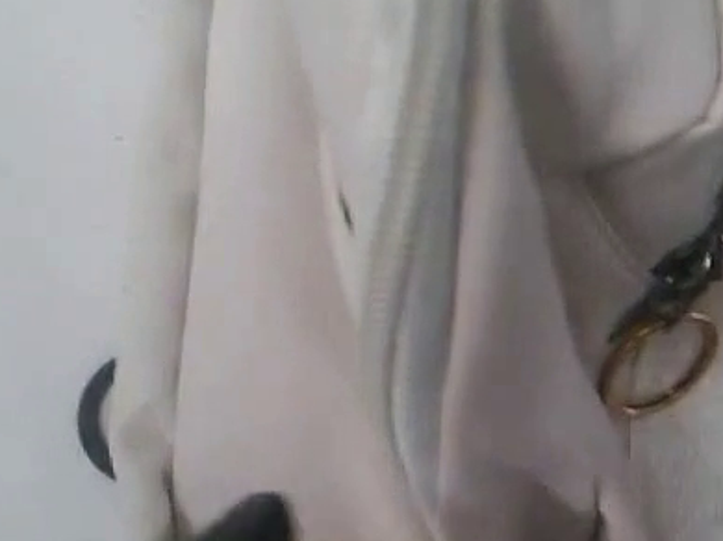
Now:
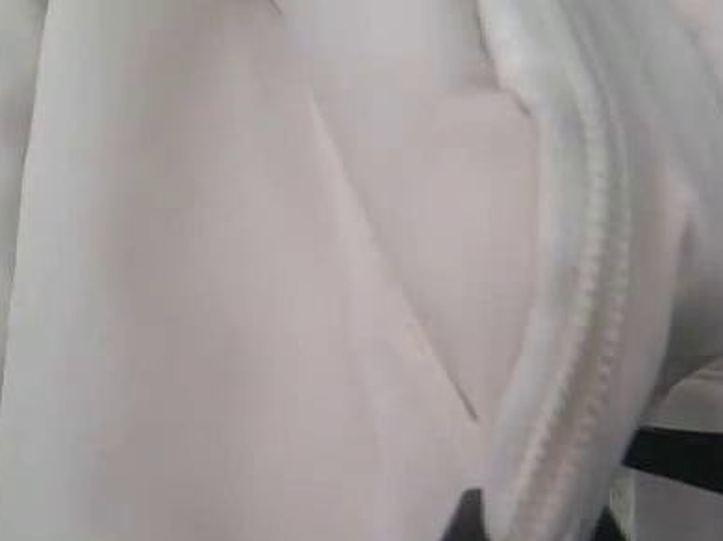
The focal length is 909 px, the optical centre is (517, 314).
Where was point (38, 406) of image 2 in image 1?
[227, 234]
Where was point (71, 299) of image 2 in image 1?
[255, 142]
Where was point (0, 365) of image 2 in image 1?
[196, 198]
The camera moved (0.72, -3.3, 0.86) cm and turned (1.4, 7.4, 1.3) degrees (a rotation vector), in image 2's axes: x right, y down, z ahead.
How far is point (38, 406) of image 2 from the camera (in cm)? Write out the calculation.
Same point in image 1: (227, 234)
Lens distortion: small
Without the rotation = (227, 234) rotated by (-1.4, -7.4, -1.3) degrees = (90, 261)
Disparity in y = 261 - 406 = -145 px
Pixels from centre = 261 - 314 = -53 px
Depth = (focal length * move down - pixels from centre * move ahead) / disparity = (909 * (-3.3) - (-53) * 0.86) / (-145) = (-2999.7 - (-45.58)) / (-145) = -2954.12 / (-145) = 20.4 cm
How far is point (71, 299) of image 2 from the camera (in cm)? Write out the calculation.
Same point in image 1: (255, 142)
Lens distortion: small
Without the rotation = (255, 142) rotated by (-1.4, -7.4, -1.3) degrees = (120, 165)
Disparity in y = 165 - 299 = -134 px
Pixels from centre = 165 - 314 = -149 px
Depth = (focal length * move down - pixels from centre * move ahead) / disparity = (909 * (-3.3) - (-149) * 0.86) / (-134) = (-2999.7 - (-128.14)) / (-134) = -2871.56 / (-134) = 21.4 cm
